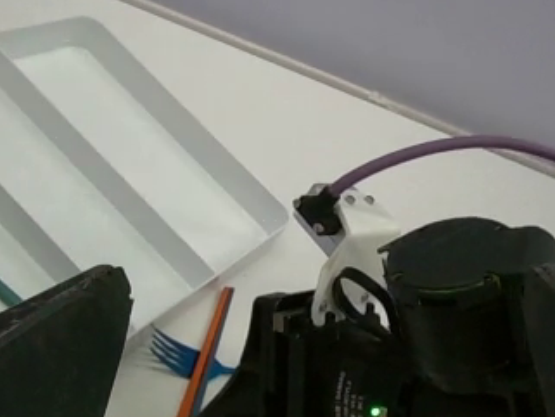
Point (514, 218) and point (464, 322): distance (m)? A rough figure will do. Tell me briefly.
Measured in 3D, the distance from point (514, 218) to point (464, 322) is 0.59 m.
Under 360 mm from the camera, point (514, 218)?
nope
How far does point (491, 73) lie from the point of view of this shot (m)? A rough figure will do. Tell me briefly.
Point (491, 73) sits 0.83 m from the camera.
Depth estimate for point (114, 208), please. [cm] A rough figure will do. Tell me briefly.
The distance between the lens and point (114, 208) is 53 cm.
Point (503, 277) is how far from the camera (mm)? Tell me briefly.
Measured from the camera, point (503, 277) is 248 mm away.
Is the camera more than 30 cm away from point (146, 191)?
yep
